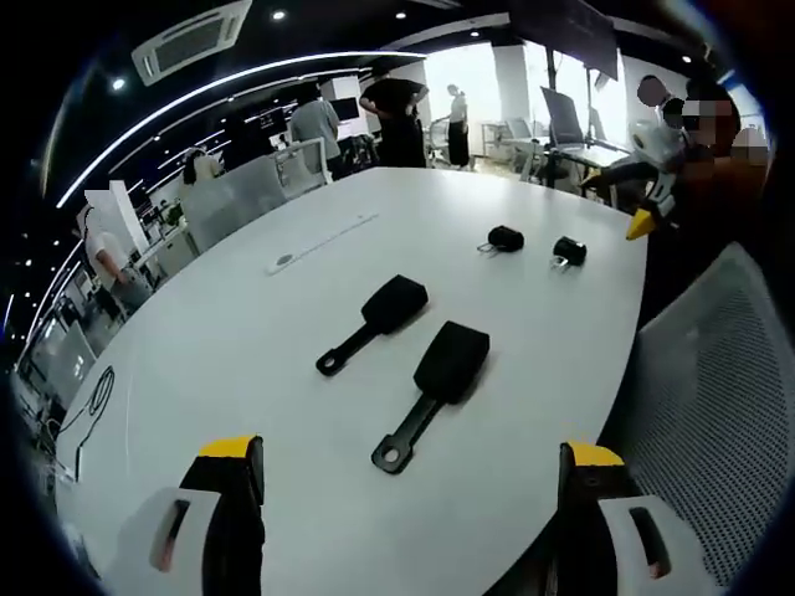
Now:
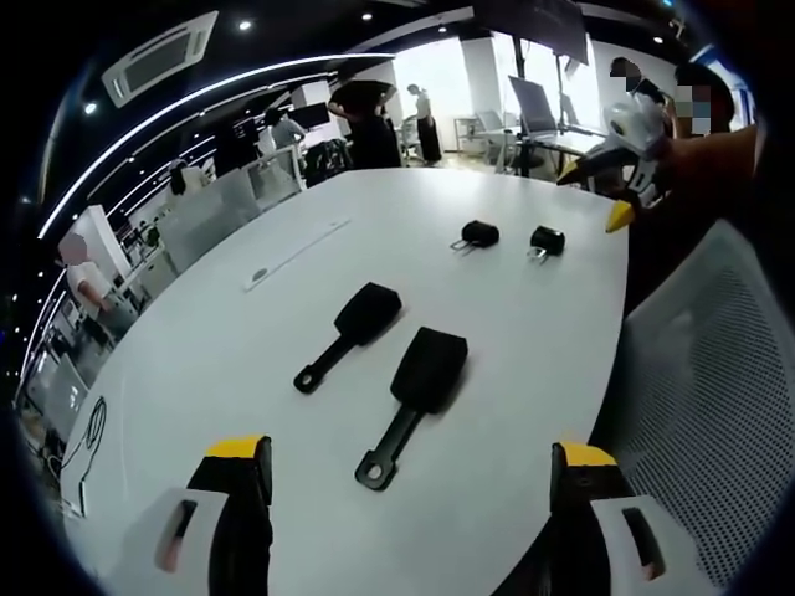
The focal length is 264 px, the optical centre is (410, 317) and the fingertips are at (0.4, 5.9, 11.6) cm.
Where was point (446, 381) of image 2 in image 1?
[467, 374]
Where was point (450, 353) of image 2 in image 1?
[473, 347]
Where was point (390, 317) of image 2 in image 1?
[416, 309]
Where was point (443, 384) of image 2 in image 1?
[464, 377]
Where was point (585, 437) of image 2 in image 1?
[594, 438]
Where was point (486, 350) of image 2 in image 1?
[506, 349]
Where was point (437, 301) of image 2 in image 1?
[463, 298]
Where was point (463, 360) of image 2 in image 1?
[485, 356]
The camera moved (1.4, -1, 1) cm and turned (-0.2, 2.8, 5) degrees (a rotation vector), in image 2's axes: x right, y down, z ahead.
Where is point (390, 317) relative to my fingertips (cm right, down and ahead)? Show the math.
In image 1: (416, 309)
Lens distortion: small
Without the rotation = (416, 309) rotated by (0.2, -2.8, -5) degrees = (402, 308)
Parallax in x = 402 - 390 = 12 px
Pixels from centre = 402 - 410 = -8 px
Depth = (focal length × move right - pixels from centre × move ahead) / parallax = (264 × 1.4 - (-8) × 1) / 12 = (369.6 - (-8)) / 12 = 377.6 / 12 = 31.5 cm
Right of the camera = (x - centre x) × depth / focal length = (390 - 410) × 31.5 / 264 = -2.4 cm
Down from the camera = (y - centre y) × depth / focal length = (317 - 317) × 31.5 / 264 = 0.0 cm
From the fingertips = (right, down, depth) - fingertips = (-2.4, 0.0, 31.5) - (0.4, 5.9, 11.6) = (-2.8, -5.9, 19.9) cm
Between the fingers? no
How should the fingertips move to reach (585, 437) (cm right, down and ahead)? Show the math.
In image 1: (594, 438)
Lens distortion: too large to triangulate
Depth by eye ≈ 17.3 cm
Right of the camera ≈ 15.1 cm
Down from the camera ≈ 10.4 cm
From the fingertips = (right, down, depth) - fingertips = (15.1, 10.4, 17.3) - (0.4, 5.9, 11.6) = (14.7, 4.5, 5.7) cm
Between the fingers? no
